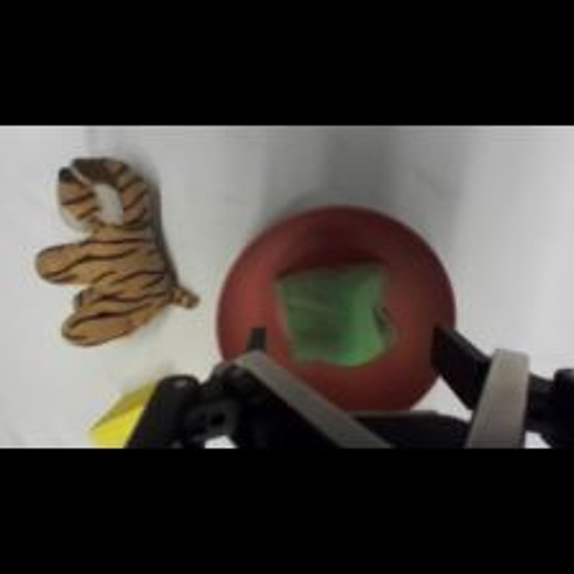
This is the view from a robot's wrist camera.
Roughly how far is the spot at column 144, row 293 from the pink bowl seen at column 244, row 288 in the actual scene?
The distance is about 75 mm.

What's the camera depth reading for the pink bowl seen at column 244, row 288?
I'd estimate 239 mm.

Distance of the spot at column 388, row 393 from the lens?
Around 254 mm.

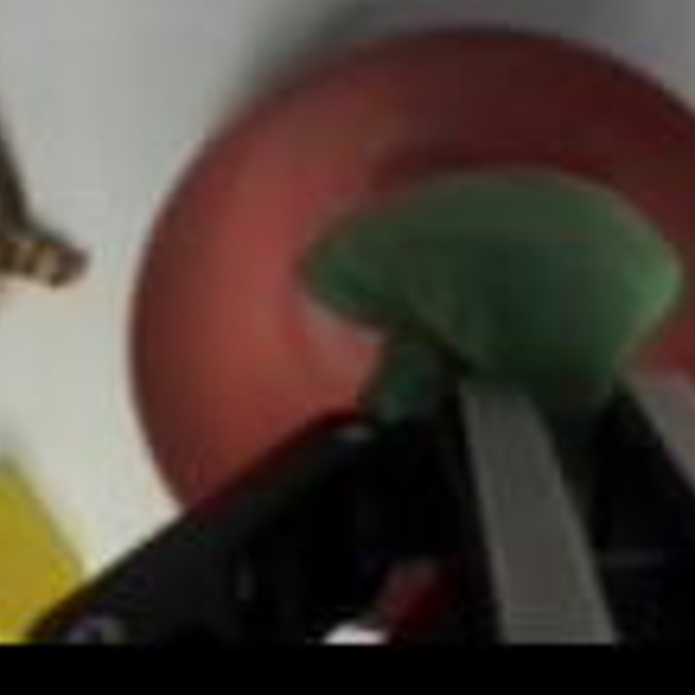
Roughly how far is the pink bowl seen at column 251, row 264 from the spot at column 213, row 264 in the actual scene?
The distance is about 17 mm.

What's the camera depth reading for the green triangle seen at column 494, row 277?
I'd estimate 125 mm.

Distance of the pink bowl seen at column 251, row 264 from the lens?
Around 233 mm.

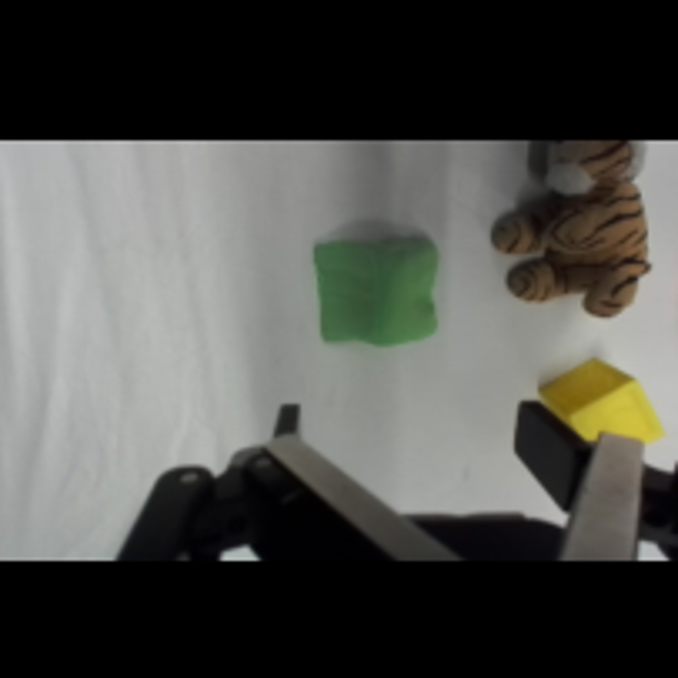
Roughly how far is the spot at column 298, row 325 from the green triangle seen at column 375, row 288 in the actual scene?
The distance is about 84 mm.

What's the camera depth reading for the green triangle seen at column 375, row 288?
I'd estimate 296 mm.

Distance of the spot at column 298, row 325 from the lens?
Around 347 mm.

